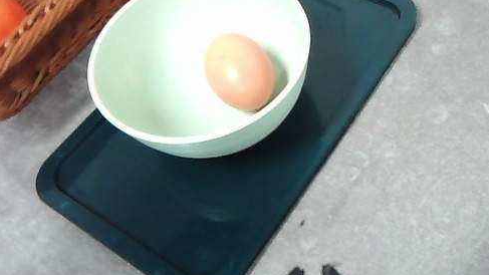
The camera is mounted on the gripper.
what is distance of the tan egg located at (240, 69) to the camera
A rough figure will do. 28 centimetres
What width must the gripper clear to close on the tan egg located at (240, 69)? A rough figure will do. 4 centimetres
